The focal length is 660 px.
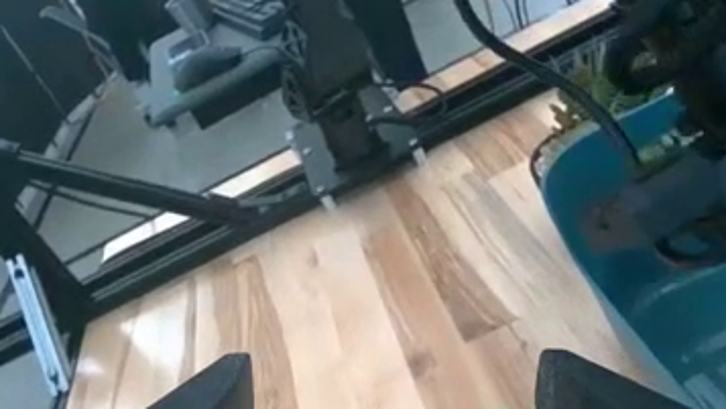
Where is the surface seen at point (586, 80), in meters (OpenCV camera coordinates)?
(0.159, -0.088, 0.489)

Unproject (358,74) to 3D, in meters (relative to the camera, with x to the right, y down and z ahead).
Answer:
(-0.005, -0.127, 0.665)

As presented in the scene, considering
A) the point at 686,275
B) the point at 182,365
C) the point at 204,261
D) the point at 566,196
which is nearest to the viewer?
the point at 566,196

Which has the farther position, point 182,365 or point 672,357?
point 182,365

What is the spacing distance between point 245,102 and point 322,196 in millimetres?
417

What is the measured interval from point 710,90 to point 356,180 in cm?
45.5

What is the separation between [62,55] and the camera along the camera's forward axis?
4.437m

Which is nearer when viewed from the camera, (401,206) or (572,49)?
(401,206)

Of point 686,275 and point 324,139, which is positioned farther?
point 324,139

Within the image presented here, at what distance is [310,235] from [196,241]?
0.146 metres

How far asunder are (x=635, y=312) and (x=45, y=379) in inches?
21.12

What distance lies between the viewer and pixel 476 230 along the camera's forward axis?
0.558 metres

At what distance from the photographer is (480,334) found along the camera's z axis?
18.06 inches

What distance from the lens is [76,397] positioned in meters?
0.599

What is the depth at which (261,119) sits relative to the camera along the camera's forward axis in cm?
99.6

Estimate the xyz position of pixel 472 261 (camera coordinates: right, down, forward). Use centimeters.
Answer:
(8.6, 4.6, 52.8)

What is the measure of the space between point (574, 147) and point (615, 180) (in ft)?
0.110

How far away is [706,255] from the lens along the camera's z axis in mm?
257

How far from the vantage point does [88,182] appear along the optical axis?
64.3 centimetres

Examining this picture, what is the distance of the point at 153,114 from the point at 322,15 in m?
0.508

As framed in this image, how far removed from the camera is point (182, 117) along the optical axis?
104.5 cm

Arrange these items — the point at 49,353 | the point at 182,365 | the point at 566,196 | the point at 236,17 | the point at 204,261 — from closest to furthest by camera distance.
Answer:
the point at 566,196, the point at 182,365, the point at 49,353, the point at 204,261, the point at 236,17

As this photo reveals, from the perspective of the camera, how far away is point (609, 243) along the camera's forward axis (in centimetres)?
27.1
